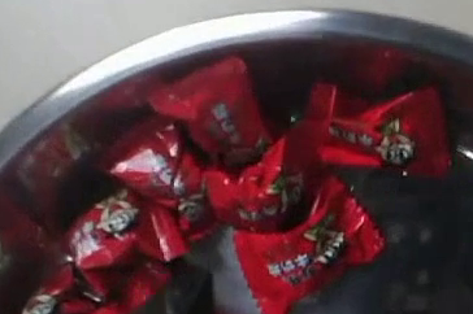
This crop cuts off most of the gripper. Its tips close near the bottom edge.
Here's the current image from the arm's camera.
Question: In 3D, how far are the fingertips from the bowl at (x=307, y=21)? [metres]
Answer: Approx. 0.075 metres.

